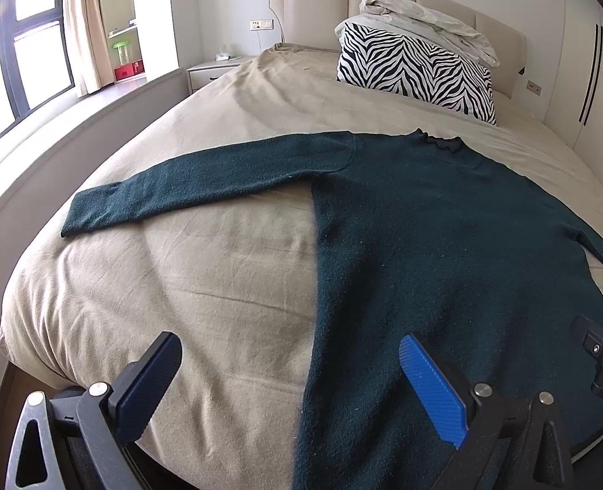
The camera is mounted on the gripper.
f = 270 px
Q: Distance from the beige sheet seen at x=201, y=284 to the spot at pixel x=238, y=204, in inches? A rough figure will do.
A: 4 inches
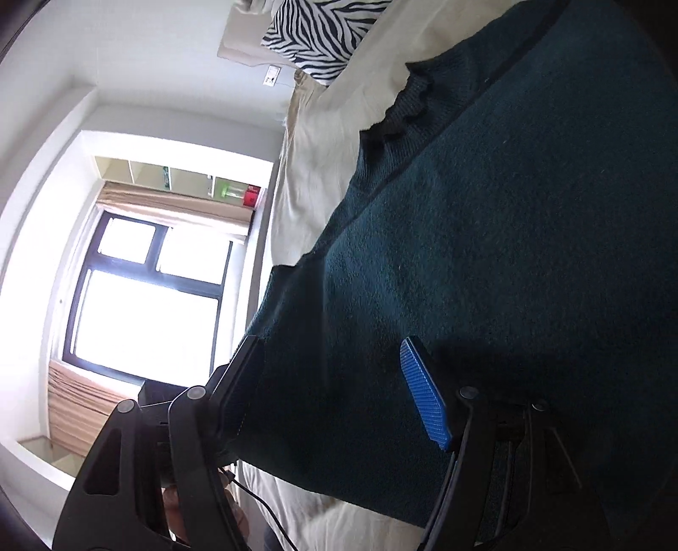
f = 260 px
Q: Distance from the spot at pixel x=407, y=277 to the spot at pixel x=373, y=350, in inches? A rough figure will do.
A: 2 inches
